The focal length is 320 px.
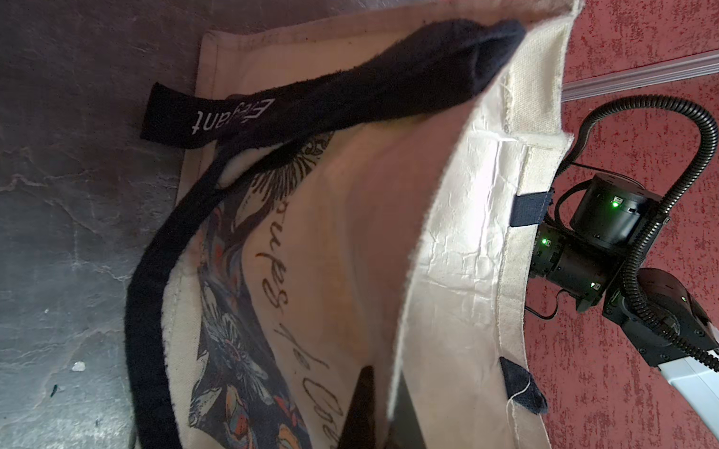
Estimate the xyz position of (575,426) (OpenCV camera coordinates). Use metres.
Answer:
(0.474, 0.411, 0.696)

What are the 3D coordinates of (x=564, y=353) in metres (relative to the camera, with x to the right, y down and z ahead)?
(0.475, 0.278, 0.727)

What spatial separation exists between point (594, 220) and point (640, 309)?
88 millimetres

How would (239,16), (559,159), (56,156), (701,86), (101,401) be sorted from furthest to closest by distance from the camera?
1. (701,86)
2. (239,16)
3. (559,159)
4. (101,401)
5. (56,156)

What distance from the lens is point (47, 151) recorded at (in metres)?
0.20

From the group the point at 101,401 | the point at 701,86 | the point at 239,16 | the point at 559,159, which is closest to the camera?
the point at 101,401

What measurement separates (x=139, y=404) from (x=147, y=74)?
21.3cm

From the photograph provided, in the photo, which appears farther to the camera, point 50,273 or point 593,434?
point 593,434

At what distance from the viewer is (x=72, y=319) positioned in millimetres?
210

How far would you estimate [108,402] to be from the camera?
0.23 meters

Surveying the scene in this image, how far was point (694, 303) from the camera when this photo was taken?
304 mm

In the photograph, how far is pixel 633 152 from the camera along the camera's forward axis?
2.281ft

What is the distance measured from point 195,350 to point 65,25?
8.42 inches

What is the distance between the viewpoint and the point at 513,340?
0.29 meters

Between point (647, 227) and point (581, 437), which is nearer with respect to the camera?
point (647, 227)

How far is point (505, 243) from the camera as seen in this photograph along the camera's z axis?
294 mm

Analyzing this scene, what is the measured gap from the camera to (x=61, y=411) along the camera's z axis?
20.9 cm

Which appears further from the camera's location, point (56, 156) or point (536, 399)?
point (536, 399)

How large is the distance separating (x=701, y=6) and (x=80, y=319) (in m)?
0.95

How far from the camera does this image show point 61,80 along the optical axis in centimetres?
20.0

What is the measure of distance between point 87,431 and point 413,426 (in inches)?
9.57

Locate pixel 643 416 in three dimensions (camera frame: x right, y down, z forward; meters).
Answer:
(0.571, 0.360, 0.628)

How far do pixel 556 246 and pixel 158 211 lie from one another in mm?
383
